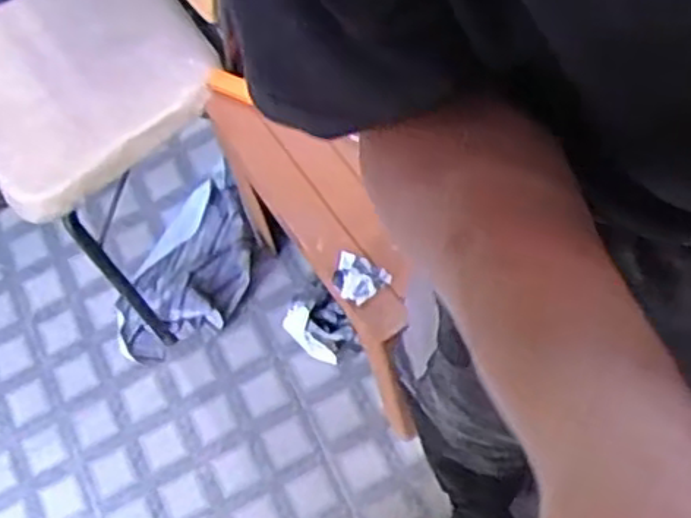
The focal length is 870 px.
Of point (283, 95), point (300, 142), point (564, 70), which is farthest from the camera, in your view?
point (300, 142)

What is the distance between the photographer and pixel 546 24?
291 mm

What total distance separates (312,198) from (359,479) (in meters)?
0.552

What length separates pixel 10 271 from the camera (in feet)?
5.425

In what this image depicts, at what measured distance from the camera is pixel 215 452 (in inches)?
59.08

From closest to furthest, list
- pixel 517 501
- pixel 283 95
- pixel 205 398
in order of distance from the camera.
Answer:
pixel 283 95
pixel 517 501
pixel 205 398

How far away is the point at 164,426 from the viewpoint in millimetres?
1515

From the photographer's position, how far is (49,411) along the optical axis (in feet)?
5.110

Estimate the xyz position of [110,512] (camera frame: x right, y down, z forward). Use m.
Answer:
(-0.398, 0.430, 1.466)

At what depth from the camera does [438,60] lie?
321 millimetres

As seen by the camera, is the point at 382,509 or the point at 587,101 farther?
the point at 382,509

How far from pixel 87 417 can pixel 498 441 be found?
102.5cm

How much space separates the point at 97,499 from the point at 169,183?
61.3 centimetres

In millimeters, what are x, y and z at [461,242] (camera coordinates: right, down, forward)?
(40, -6, 301)

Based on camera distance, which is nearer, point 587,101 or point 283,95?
point 587,101

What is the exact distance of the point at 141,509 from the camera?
1.455 m

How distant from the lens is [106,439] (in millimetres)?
1519

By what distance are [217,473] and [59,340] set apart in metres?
0.405

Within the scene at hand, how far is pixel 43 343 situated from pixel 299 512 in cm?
57.8

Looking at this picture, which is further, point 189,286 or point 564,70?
point 189,286

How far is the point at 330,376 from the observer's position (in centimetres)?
154.9

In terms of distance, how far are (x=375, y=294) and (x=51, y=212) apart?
49.8cm

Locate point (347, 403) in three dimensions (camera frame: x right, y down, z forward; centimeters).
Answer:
(0.4, 25.3, 151.8)
